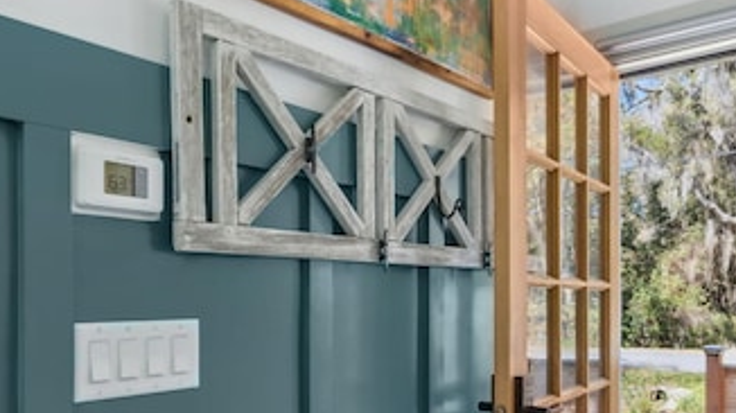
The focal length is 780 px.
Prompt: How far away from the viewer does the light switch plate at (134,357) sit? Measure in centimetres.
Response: 102.2

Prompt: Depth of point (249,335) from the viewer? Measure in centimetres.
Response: 115.7

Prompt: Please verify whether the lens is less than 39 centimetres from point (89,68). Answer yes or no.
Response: no

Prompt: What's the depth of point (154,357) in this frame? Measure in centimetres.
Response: 104.1

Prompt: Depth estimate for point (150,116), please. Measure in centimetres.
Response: 103.7

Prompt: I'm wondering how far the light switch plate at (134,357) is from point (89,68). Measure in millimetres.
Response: 372

